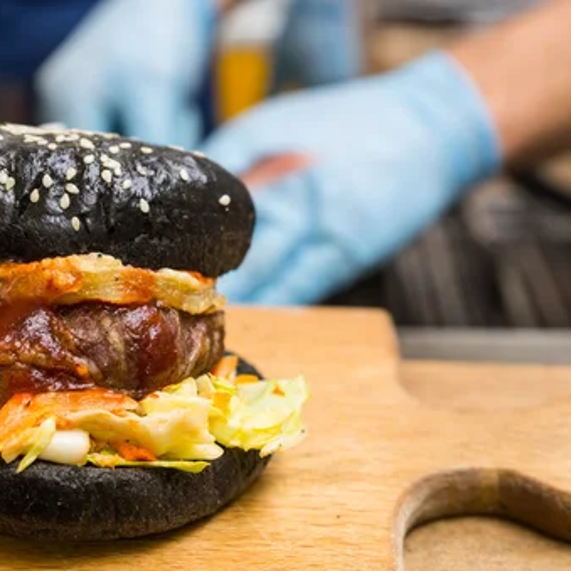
Pick the nearer of the top black bun seen at column 37, row 194 and the spot at pixel column 137, row 46. Use a full sentence. Looking at the top black bun seen at column 37, row 194 and the spot at pixel column 137, row 46, what sits nearer the lens is the top black bun seen at column 37, row 194.
What's the distance to the blue latex glove seen at column 352, row 174 from the camera position? A rough figure will do. Use a full sentence. Looking through the camera, the blue latex glove seen at column 352, row 174 is about 653 mm away.
What's the depth to the beef patty seen at column 34, row 349? A rough figure will do. Use a full sentence. Looking through the camera, the beef patty seen at column 34, row 349 is about 390 mm away.
